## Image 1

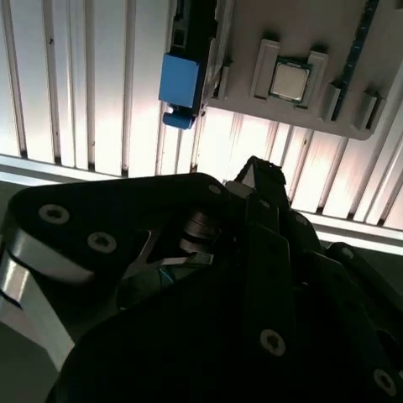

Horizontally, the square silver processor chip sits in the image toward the right.
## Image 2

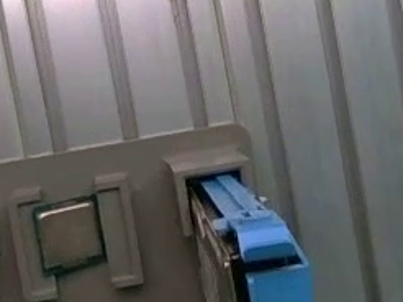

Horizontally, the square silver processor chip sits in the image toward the left.
